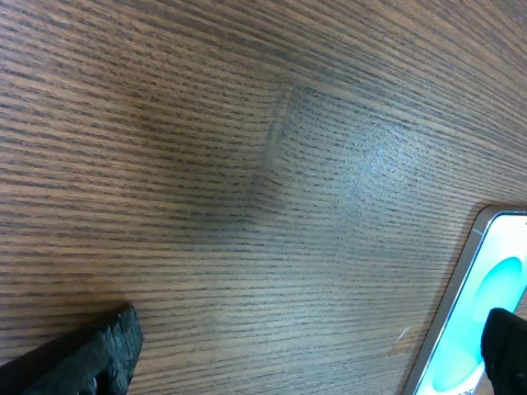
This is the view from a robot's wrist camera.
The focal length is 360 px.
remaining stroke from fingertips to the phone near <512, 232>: 0.083 meters
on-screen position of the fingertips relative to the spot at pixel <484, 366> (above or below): Above
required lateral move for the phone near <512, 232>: Right
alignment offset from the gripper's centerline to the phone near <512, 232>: 0.100 meters right and 0.022 meters down
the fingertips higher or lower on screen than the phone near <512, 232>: Lower
